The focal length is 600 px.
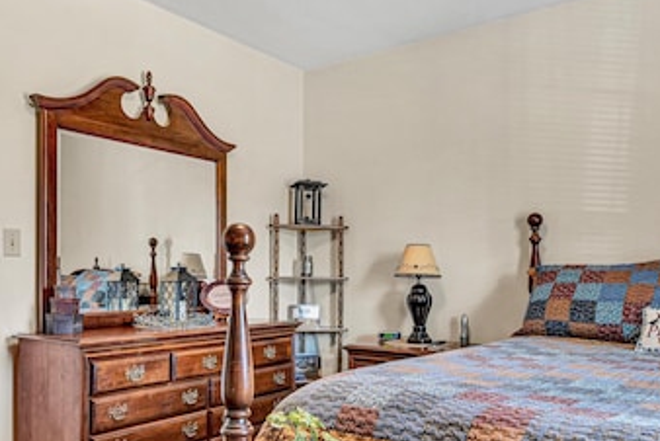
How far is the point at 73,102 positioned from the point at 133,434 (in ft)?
4.78

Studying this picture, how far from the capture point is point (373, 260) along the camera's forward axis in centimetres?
387

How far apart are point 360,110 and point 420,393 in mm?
2875

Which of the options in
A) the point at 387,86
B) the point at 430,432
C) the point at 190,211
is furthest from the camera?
the point at 387,86

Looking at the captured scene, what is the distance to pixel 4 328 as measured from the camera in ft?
7.89

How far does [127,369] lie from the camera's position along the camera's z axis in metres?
2.29

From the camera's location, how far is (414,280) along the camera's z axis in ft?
12.0

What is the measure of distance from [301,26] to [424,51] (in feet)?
2.55

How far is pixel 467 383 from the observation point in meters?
1.50

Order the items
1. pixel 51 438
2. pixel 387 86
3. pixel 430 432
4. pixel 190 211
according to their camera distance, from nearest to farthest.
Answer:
pixel 430 432 → pixel 51 438 → pixel 190 211 → pixel 387 86

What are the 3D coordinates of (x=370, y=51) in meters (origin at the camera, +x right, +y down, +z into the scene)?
(0.25, -1.05, 3.94)

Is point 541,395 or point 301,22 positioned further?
point 301,22

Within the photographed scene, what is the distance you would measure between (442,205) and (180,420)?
1.95m

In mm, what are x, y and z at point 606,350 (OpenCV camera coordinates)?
(1054, 501, 2305)

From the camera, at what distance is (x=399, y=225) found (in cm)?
377

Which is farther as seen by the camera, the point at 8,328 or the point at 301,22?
the point at 301,22

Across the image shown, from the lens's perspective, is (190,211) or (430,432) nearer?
(430,432)

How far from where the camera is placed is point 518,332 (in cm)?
281

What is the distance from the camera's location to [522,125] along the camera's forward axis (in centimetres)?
339

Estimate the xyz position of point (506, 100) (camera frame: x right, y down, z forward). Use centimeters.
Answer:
(98, -65, 346)

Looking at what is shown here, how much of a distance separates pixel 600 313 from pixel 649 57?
1.35 meters

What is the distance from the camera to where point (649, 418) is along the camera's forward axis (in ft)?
3.85

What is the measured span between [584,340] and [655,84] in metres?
1.35
